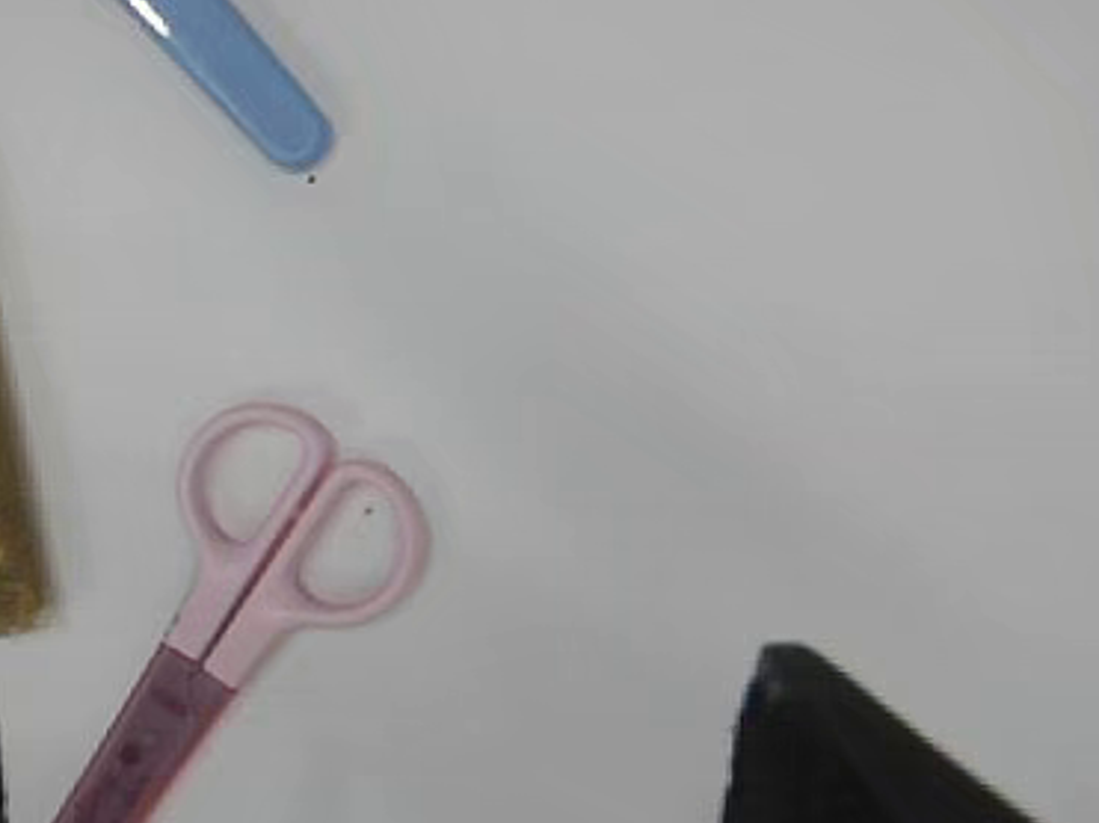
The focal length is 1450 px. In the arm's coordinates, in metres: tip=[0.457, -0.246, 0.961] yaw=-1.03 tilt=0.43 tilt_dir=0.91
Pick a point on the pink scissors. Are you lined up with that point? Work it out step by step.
Pink scissors: pixel (220, 637)
Going straight down, the gripper lands at: (479, 489)
Gap right in the image ~ -0.052 m
Gap up in the image ~ -0.031 m
Image right, in the arm's axes = (cos(yaw), sin(yaw)) = (cos(-1.03), sin(-1.03)) = (0.515, -0.857)
Image up, in the arm's axes = (-sin(yaw), cos(yaw)) = (0.857, 0.515)
Move = gap right * image right + gap up * image up = -0.052 * (0.515, -0.857) + (-0.031) * (0.857, 0.515) = (-0.053, 0.029) m
Goal = tip + move = (0.457, -0.246) + (-0.053, 0.029) = (0.404, -0.217) m
Distance to move = sqrt((-0.053)**2 + 0.029**2) = 0.060 m
Lined up (within 0.02 m)? 0.060 >= 0.02, so no
